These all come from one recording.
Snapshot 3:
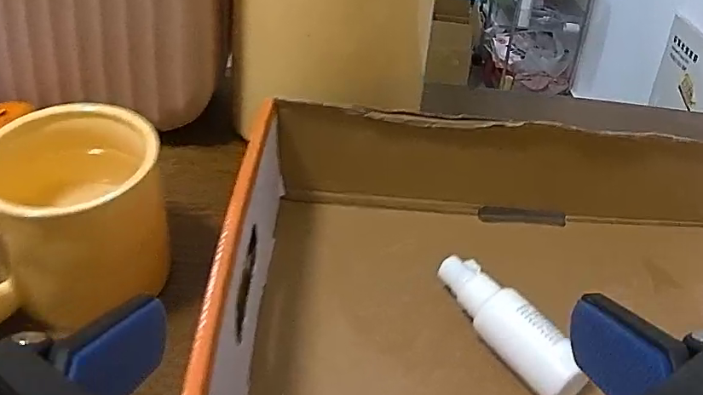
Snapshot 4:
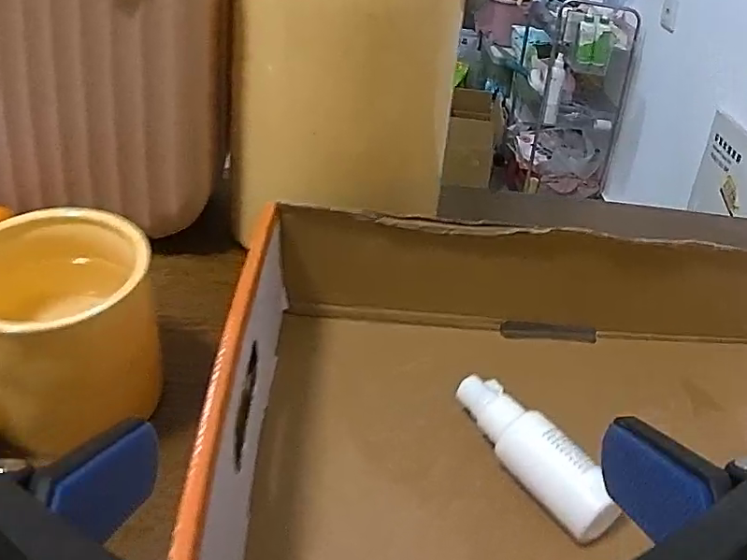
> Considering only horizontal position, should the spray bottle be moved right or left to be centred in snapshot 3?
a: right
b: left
b
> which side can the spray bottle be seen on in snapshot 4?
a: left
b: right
b
